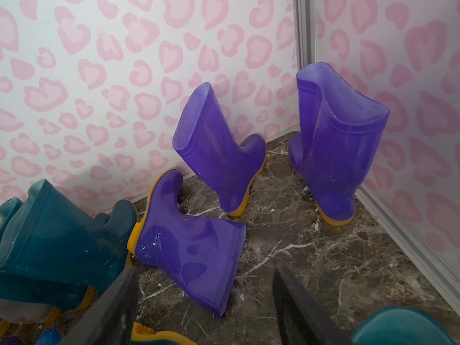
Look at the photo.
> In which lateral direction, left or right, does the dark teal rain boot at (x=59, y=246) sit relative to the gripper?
left
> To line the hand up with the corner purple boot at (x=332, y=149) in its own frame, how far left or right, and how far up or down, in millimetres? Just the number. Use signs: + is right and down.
[+178, +34]
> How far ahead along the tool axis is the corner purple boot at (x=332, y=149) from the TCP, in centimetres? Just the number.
20.7
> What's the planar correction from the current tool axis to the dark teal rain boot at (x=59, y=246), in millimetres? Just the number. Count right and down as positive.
[-273, +230]
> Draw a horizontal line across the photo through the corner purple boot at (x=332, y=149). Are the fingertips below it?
yes
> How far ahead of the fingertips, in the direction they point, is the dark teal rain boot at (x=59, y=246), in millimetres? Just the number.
222
